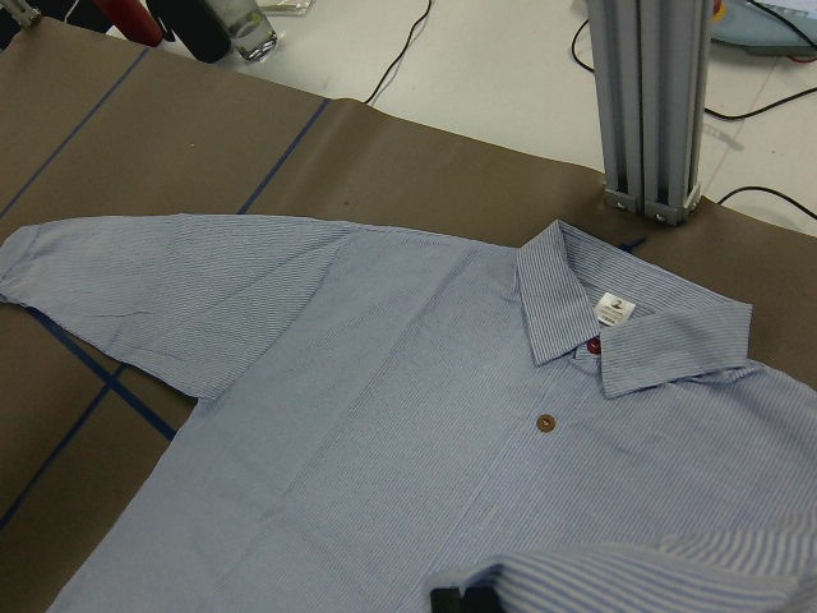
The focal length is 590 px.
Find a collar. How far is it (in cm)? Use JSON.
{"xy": [684, 331], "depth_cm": 42.4}
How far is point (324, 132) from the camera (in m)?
0.68
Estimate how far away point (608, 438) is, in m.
0.42
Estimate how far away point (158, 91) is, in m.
0.85
